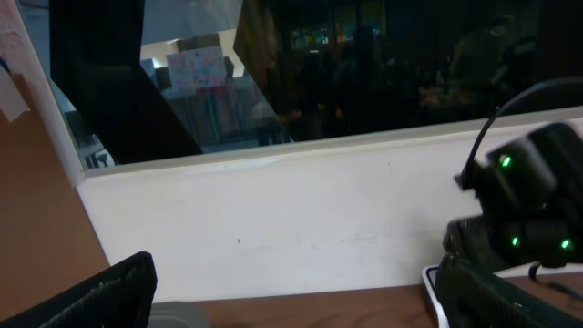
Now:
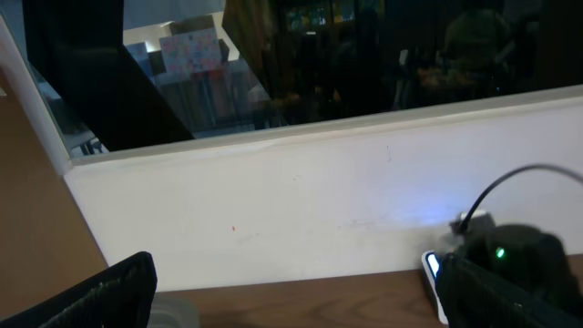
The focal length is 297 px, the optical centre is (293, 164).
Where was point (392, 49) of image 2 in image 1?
[393, 68]
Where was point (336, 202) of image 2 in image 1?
[338, 216]
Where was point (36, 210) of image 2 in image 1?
[51, 219]
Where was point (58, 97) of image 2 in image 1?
[75, 112]
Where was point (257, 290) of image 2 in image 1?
[260, 302]
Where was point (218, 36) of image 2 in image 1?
[223, 54]
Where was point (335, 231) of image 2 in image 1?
[338, 245]
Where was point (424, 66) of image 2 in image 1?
[425, 85]
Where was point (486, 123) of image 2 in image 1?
[486, 141]
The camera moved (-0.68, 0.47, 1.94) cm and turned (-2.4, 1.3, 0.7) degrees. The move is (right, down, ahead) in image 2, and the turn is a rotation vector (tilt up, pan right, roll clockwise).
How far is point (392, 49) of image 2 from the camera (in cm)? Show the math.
Same point in image 1: (393, 68)
Lens distortion: small
Without the rotation = (393, 68) rotated by (2.4, -1.3, -0.7) degrees = (386, 54)
Shift in x = 386 - 392 = -6 px, too small to triangulate
Depth ~ 56.0 cm
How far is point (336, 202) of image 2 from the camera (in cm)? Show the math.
Same point in image 1: (338, 216)
Lens distortion: small
Without the rotation = (338, 216) rotated by (2.4, -1.3, -0.7) degrees = (331, 203)
Shift in x = 331 - 336 = -5 px, too small to triangulate
Depth ~ 64.0 cm
